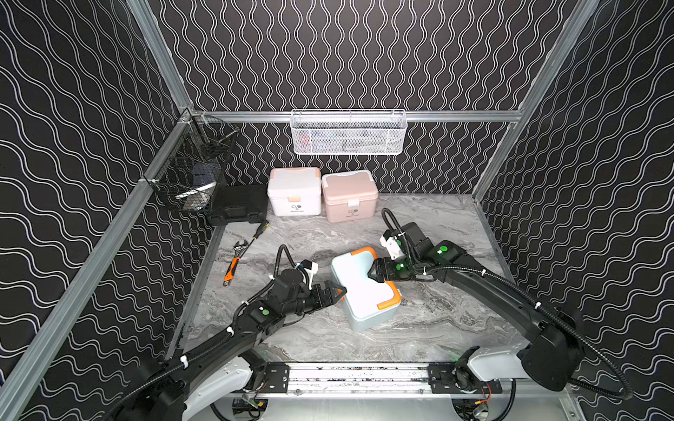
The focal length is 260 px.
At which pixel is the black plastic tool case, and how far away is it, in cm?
(237, 202), 119.7 cm
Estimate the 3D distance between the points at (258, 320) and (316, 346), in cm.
30.3
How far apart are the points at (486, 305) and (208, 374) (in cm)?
57.9
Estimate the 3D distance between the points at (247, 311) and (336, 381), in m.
0.374
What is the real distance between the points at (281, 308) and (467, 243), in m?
0.800
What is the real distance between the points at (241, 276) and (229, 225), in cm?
25.6
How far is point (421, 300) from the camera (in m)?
0.914
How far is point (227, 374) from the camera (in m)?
0.582
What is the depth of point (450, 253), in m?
0.561
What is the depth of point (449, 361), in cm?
79.7
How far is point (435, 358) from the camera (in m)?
0.799
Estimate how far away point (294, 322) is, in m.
0.689
